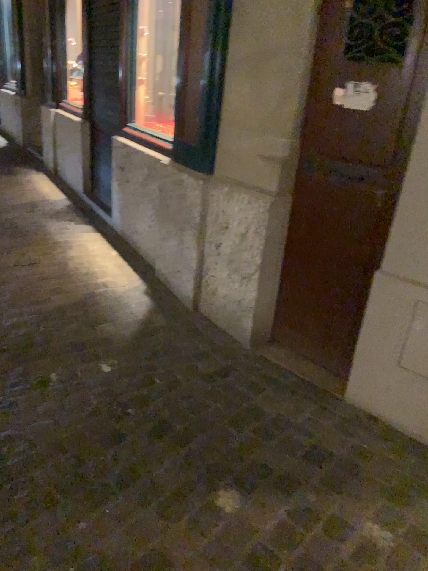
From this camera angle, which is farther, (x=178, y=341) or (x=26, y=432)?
(x=178, y=341)

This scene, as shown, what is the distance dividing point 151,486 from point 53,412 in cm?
54

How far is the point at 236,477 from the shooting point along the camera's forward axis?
5.47ft

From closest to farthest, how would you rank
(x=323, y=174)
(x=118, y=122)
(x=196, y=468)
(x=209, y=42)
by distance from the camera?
(x=196, y=468)
(x=323, y=174)
(x=209, y=42)
(x=118, y=122)

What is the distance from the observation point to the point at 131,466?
1679 millimetres

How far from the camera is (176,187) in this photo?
2.77 m

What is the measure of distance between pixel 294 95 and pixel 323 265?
764 mm

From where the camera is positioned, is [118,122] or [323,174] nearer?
[323,174]

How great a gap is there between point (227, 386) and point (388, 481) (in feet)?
2.49

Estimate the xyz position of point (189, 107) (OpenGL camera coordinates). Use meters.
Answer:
(-0.13, 0.94, -2.60)

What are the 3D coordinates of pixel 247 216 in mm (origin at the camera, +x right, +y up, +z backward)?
(168, 307, -2314)

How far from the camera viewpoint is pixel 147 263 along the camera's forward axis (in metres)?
3.31

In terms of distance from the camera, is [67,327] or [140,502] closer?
[140,502]

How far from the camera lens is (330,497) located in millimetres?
1614

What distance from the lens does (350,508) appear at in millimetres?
1581

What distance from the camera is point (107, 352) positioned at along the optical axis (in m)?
2.32

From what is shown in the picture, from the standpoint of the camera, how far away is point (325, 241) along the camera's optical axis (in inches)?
85.7

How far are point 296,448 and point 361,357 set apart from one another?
0.47 metres

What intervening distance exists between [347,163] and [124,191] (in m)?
2.11

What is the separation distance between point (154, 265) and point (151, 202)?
1.37ft

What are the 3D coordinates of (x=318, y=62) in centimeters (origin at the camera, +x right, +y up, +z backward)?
(45, 92, -201)

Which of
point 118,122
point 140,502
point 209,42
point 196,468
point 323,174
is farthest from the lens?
point 118,122

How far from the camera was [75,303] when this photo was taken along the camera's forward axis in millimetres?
2748
